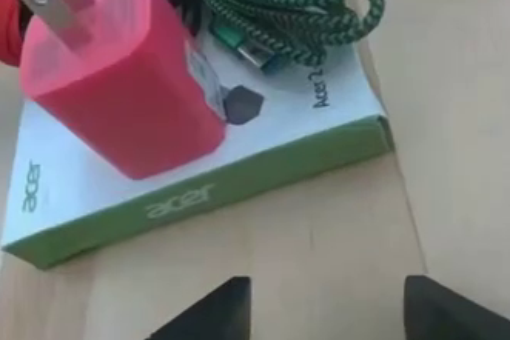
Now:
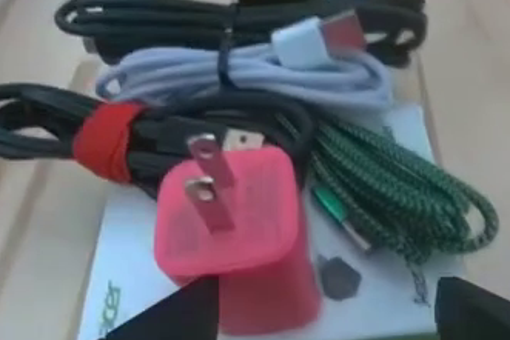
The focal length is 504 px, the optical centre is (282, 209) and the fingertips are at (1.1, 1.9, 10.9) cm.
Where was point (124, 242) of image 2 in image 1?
[44, 126]
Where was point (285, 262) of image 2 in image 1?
[144, 57]
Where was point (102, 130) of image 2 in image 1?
out of view
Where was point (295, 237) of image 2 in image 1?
[151, 30]
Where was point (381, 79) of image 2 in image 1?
out of view
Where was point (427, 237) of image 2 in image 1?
[315, 34]
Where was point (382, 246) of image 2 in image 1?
[279, 59]
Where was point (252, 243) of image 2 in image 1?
[108, 47]
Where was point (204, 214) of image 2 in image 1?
[59, 34]
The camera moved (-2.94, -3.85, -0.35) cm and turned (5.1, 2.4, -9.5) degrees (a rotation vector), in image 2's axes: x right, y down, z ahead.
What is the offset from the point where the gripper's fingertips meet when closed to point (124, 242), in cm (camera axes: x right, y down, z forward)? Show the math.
In image 1: (44, 126)
Lens distortion: small
Without the rotation = (44, 126) rotated by (-5.1, -2.4, 9.5) degrees = (35, 130)
Parallax in y = 130 - 242 = -112 px
Pixels from centre = 130 - 209 = -79 px
Depth = (focal length * move down - pixels from centre * move ahead) / parallax = (504 * (-3.85) - (-79) * (-0.35)) / (-112) = (-1940.4 - 27.65) / (-112) = -1968.05 / (-112) = 17.6 cm
Right of the camera = (x - centre x) * depth / focal length = (124 - 282) * 17.6 / 504 = -5.5 cm
Down from the camera = (y - centre y) * depth / focal length = (242 - 209) * 17.6 / 504 = 1.2 cm
Offset = (right, down, depth) - fingertips = (-5.5, 1.2, 17.6) - (1.1, 1.9, 10.9) = (-6.6, -0.7, 6.7) cm
Between the fingers? no
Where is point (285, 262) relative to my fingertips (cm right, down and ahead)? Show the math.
In image 1: (144, 57)
Lens distortion: small
Without the rotation = (144, 57) rotated by (-5.1, -2.4, 9.5) degrees = (148, 81)
Parallax in y = 81 - 262 = -181 px
Pixels from centre = 81 - 209 = -128 px
Depth = (focal length * move down - pixels from centre * move ahead) / parallax = (504 * (-3.85) - (-128) * (-0.35)) / (-181) = (-1940.4 - 44.8) / (-181) = -1985.2 / (-181) = 11.0 cm
Right of the camera = (x - centre x) * depth / focal length = (285 - 282) * 11.0 / 504 = 0.1 cm
Down from the camera = (y - centre y) * depth / focal length = (262 - 209) * 11.0 / 504 = 1.2 cm
Offset = (right, down, depth) - fingertips = (0.1, 1.2, 11.0) - (1.1, 1.9, 10.9) = (-1.0, -0.7, 0.1) cm
Between the fingers? yes
